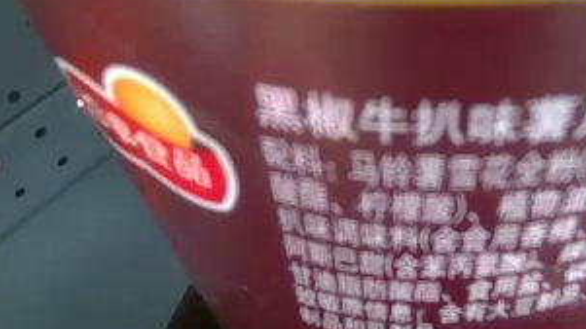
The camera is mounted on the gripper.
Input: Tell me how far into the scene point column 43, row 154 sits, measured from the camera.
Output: 31.3 cm
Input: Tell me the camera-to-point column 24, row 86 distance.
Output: 28.7 cm
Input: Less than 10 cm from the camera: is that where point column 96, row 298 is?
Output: no
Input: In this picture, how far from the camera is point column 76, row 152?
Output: 32.6 cm
